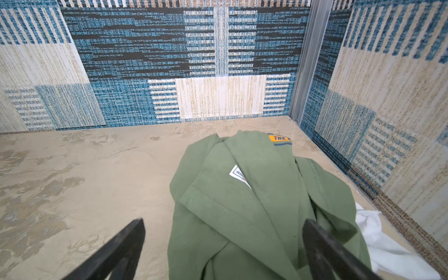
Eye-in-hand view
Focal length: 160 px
(1) Which one is more distant from the lens: the yellow tag at (280, 139) or the olive-green garment at (244, 196)?
Solution: My answer is the yellow tag.
(2) Which one is more distant from the lens: the spot at (130, 183) or the spot at (340, 261)?
Solution: My answer is the spot at (130, 183).
(3) Which one is more distant from the lens: the spot at (313, 178) or the spot at (270, 11)?
Solution: My answer is the spot at (270, 11).
(4) Which one is more distant from the lens: the spot at (96, 217) or the spot at (311, 143)?
Solution: My answer is the spot at (311, 143).
(5) Tell me how far into the scene the spot at (275, 127) sits, measured from the camera. (Unit: centimeters) Roughly is fine.
Solution: Roughly 44 cm from the viewpoint.
